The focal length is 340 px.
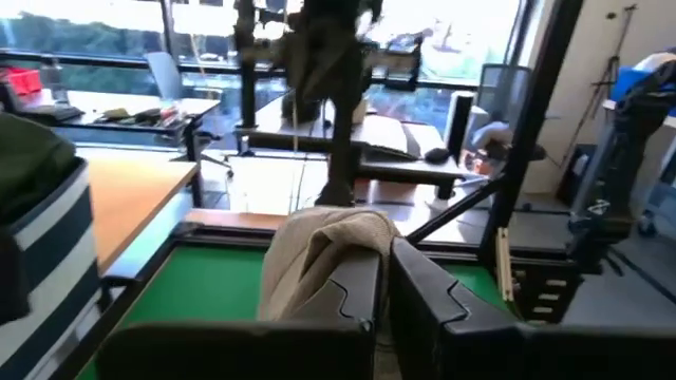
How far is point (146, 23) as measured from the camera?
294.9 centimetres

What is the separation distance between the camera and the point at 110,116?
1.983m

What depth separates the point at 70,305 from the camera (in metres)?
0.504

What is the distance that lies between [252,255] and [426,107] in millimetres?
2905

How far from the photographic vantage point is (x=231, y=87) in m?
3.169

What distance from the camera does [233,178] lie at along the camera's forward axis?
2998 mm

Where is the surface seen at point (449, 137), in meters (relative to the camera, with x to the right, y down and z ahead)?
(0.809, -0.418, 2.550)

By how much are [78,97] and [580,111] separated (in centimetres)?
376.1

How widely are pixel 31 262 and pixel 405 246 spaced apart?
0.484 metres

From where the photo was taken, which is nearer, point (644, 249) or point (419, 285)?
point (419, 285)

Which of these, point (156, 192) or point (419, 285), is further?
point (156, 192)

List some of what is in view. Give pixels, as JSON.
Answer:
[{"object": "grey garment", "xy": [318, 243]}]

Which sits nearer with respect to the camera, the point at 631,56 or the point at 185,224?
the point at 185,224

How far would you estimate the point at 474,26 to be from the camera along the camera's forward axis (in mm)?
3171

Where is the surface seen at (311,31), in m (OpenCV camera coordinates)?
(-0.028, -0.151, 0.315)

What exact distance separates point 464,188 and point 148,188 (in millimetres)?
2542

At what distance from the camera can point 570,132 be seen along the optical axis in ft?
9.184

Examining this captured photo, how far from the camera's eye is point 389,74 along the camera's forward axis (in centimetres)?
33.6
